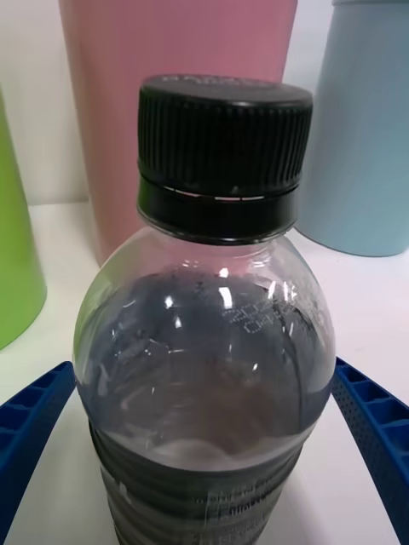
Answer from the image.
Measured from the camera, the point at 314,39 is 40 centimeters away.
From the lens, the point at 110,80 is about 19 centimeters away.
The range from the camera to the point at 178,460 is 8 centimeters.
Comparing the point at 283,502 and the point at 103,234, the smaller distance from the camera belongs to the point at 283,502.
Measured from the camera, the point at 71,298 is 28 centimeters away.
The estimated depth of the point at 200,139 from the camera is 7 centimeters.
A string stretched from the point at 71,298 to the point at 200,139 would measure 24 centimeters.
